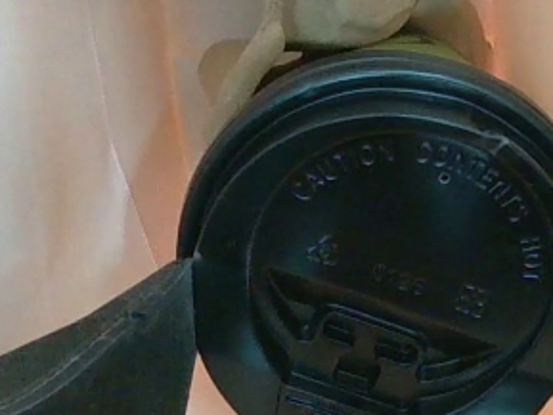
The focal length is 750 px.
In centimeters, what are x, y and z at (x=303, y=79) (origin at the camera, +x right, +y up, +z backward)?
(0.5, 2.3, -13.6)

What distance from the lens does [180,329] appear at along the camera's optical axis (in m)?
0.14

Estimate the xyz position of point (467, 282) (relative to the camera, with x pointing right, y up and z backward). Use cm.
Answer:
(3.6, -1.4, -13.8)

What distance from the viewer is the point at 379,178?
5.24 inches

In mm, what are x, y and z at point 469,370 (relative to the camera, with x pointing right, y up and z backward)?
(38, -32, -145)

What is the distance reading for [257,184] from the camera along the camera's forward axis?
0.14m

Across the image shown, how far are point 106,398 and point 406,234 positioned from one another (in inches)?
2.35

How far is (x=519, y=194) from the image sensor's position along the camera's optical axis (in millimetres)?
129

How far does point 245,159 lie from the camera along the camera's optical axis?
0.449ft

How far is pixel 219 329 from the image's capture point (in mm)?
149

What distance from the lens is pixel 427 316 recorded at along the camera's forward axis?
142 mm

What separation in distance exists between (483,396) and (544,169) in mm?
48

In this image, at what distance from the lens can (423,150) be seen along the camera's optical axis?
0.13 metres

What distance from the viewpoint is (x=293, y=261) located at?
0.14 m
